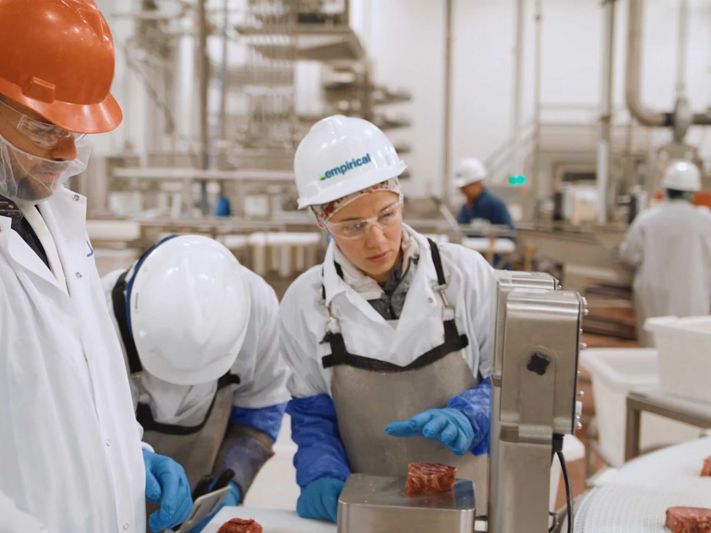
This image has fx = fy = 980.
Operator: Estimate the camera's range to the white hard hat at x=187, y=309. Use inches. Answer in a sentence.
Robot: The distance between the lens and the white hard hat at x=187, y=309 is 74.5 in.
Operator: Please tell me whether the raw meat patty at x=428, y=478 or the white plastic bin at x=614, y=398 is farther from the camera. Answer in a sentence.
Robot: Of the pair the raw meat patty at x=428, y=478 and the white plastic bin at x=614, y=398, the one farther out is the white plastic bin.
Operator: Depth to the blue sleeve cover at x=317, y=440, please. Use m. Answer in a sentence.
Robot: Looking through the camera, the blue sleeve cover at x=317, y=440 is about 2.038 m away.
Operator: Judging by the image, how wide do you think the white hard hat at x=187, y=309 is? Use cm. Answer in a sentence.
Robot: The white hard hat at x=187, y=309 measures 23.7 cm across.
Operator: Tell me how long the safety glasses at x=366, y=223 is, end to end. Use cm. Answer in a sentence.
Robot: The longest visible dimension of the safety glasses at x=366, y=223 is 15.7 cm.
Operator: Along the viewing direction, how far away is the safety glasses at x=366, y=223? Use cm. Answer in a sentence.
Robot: The safety glasses at x=366, y=223 sits 202.2 cm from the camera.
